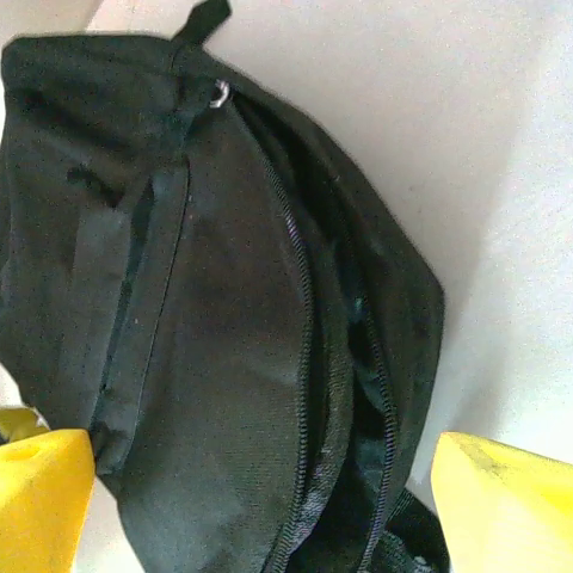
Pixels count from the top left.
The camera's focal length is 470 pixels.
Is the zip located at (307, 358) more than 0.1 m distant from the gripper fingertips along a straight line? (yes/no) No
Say left or right: where is the gripper relative to the bag located at (211, 299) in the picture? Right
